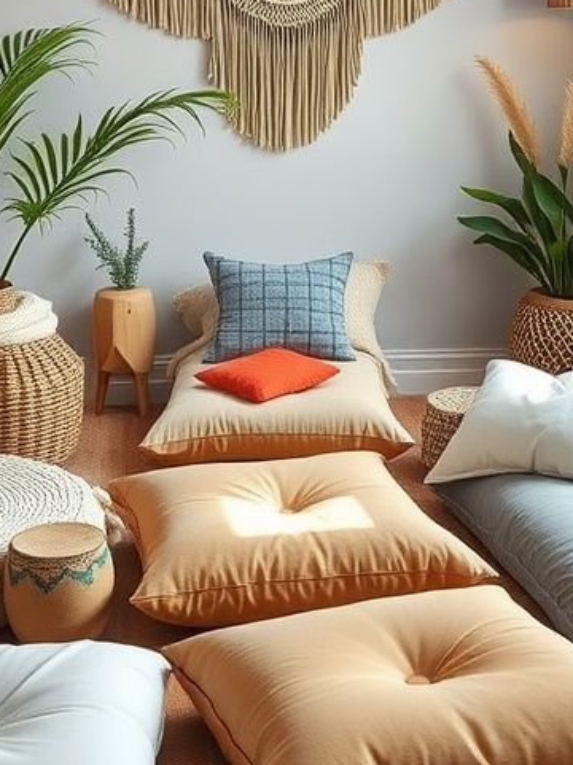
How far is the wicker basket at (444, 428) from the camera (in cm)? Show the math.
Endpoints: (474, 386), (426, 472)
Real size ≈ 26.2 cm
Size in the image = √((474 - 426)² + (472 - 386)²) = 98 px
Focal length ≈ 1290 px
Depth = focal length · real size / size in the image = 1290 · 26.2 / 98 = 344.9 cm
